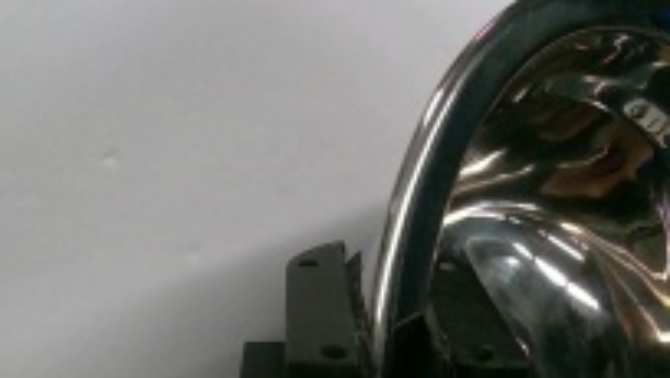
| the spot at pixel (110, 41) camera distance | 15.0 cm |
| distance camera to the bowl at (632, 300) | 17.6 cm |
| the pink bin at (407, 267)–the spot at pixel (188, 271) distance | no pink bin in this image |
